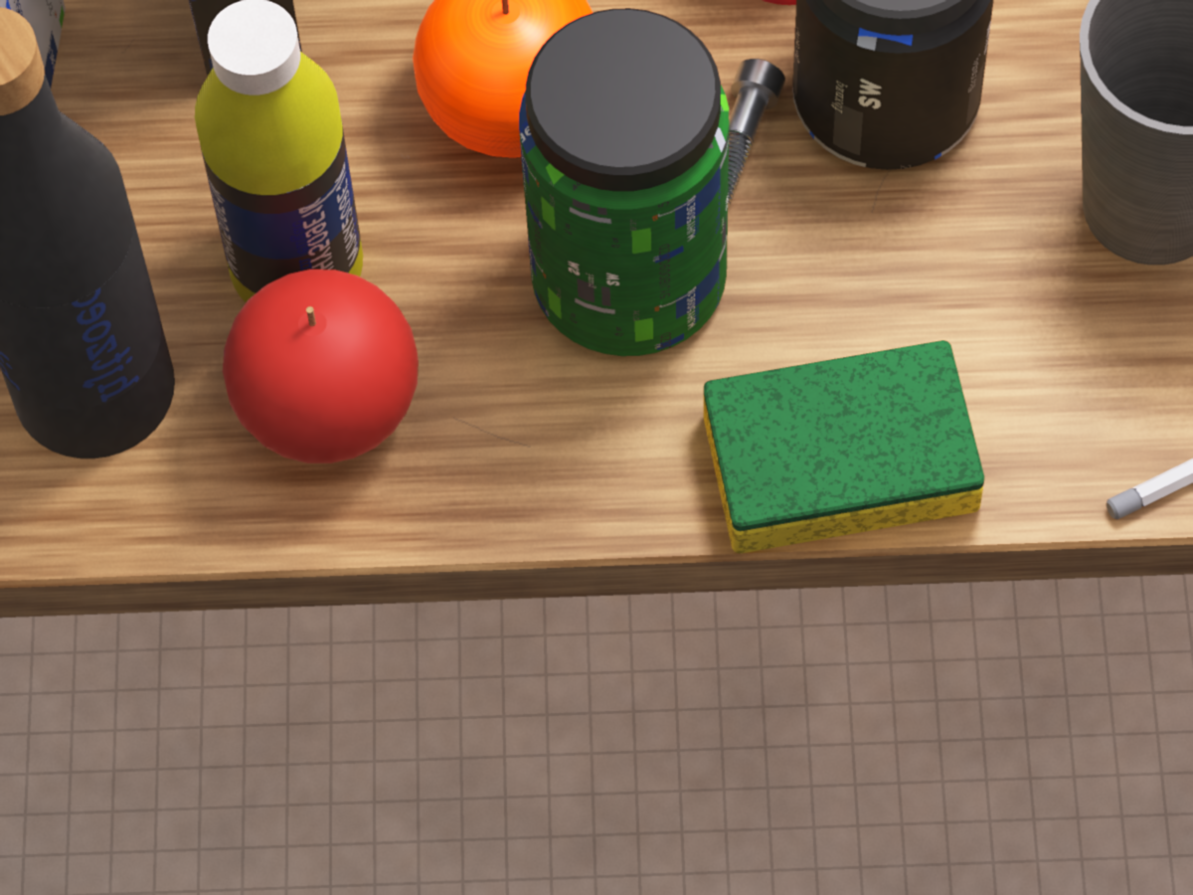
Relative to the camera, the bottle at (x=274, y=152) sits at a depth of 1.3 m.
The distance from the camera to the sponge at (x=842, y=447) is 1.3 m.
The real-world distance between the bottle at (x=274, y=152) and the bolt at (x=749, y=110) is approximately 0.2 m.
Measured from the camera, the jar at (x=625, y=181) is 1.3 m away.
